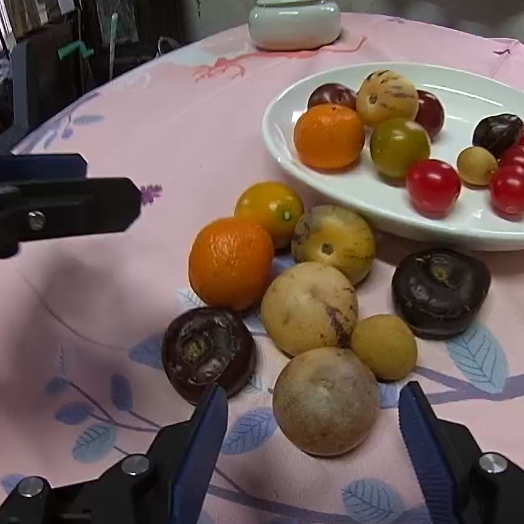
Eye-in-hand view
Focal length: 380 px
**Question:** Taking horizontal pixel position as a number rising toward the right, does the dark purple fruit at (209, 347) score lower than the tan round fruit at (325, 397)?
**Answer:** yes

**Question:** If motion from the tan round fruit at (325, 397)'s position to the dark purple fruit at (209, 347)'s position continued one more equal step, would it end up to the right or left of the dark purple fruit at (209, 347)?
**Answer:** left

